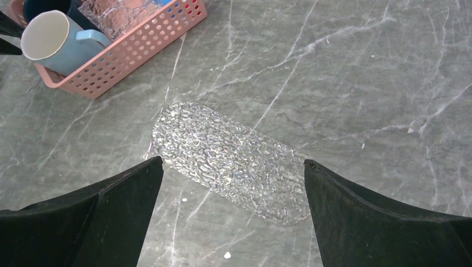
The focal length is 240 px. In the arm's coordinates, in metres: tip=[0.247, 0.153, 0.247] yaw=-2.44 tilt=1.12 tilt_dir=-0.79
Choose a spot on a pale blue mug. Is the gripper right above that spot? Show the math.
Pale blue mug: at (59, 45)
Where the gripper would land: (261, 181)
Offset right in the image ≈ -0.278 m
Offset up in the image ≈ 0.187 m
Image right, in the arm's axes = (cos(yaw), sin(yaw)) = (cos(-2.44), sin(-2.44)) = (-0.764, -0.645)
Image up, in the arm's axes = (-sin(yaw), cos(yaw)) = (0.645, -0.764)
Move = offset right × image right + offset up × image up = -0.278 × (-0.764, -0.645) + 0.187 × (0.645, -0.764) = (0.333, 0.036) m
Goal = tip + move = (0.247, 0.153) + (0.333, 0.036) = (0.580, 0.189) m
Length of the move = √(0.333² + 0.036²) = 0.335 m
Lined up (within 0.02 m)? 0.335 ≥ 0.02, so no
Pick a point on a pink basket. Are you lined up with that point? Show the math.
Pink basket: at (91, 80)
Where the gripper would land: (261, 181)
Offset right in the image ≈ -0.277 m
Offset up in the image ≈ 0.162 m
Image right, in the arm's axes = (cos(yaw), sin(yaw)) = (cos(-2.44), sin(-2.44)) = (-0.764, -0.645)
Image up, in the arm's axes = (-sin(yaw), cos(yaw)) = (0.645, -0.764)
Move = offset right × image right + offset up × image up = -0.277 × (-0.764, -0.645) + 0.162 × (0.645, -0.764) = (0.316, 0.055) m
Goal = tip + move = (0.247, 0.153) + (0.316, 0.055) = (0.563, 0.208) m
Length of the move = √(0.316² + 0.055²) = 0.321 m
Lined up (within 0.02 m)? 0.321 ≥ 0.02, so no
